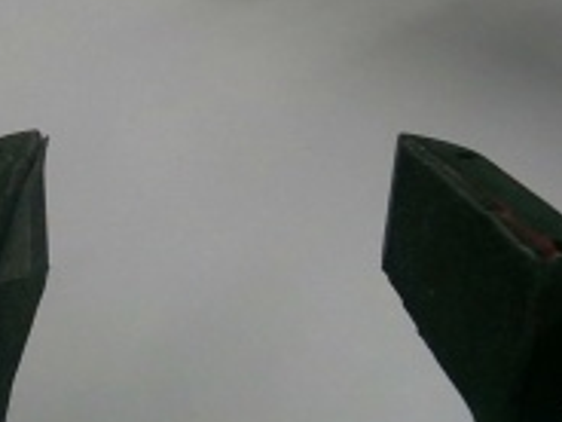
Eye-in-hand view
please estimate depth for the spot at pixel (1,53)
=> 0.250m
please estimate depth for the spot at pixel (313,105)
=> 0.283m
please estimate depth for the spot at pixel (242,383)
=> 0.185m
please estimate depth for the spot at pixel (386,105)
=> 0.298m
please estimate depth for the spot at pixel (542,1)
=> 0.418m
